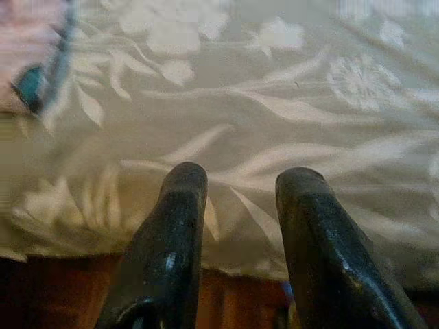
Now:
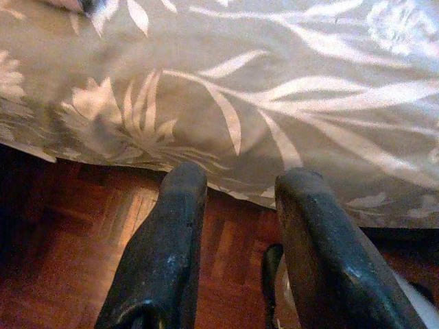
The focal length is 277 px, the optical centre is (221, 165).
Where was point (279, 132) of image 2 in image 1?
[259, 211]
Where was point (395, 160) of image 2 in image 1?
[393, 224]
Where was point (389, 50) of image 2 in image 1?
[358, 107]
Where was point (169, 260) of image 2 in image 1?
on the gripper
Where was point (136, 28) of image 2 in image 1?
[90, 121]
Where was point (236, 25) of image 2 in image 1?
[195, 103]
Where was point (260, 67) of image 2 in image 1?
[226, 143]
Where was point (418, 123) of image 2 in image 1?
[408, 180]
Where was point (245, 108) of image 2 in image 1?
[217, 190]
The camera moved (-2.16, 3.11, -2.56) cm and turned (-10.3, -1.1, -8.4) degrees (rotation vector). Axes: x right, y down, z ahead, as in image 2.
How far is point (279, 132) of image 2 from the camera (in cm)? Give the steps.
Match in image 1: (259, 211)
Lens distortion: small
With the camera's turn undone = (259, 211) rotated by (10.3, 1.1, 8.4) degrees = (260, 166)
Parallax in y = 166 - 132 = 34 px
Pixels from centre = 166 - 165 = 1 px
Depth = (focal length × move down - pixels from centre × move ahead) / parallax = (277 × 3.11 - 1 × (-2.56)) / 34 = (861.47 - (-2.56)) / 34 = 864.03 / 34 = 25.4 cm
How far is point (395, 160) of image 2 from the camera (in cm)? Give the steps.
Match in image 1: (393, 224)
Lens distortion: small
With the camera's turn undone = (393, 224) rotated by (10.3, 1.1, 8.4) degrees = (388, 198)
Parallax in y = 198 - 160 = 38 px
Pixels from centre = 198 - 165 = 33 px
Depth = (focal length × move down - pixels from centre × move ahead) / parallax = (277 × 3.11 - 33 × (-2.56)) / 38 = (861.47 - (-84.48)) / 38 = 945.95 / 38 = 24.9 cm
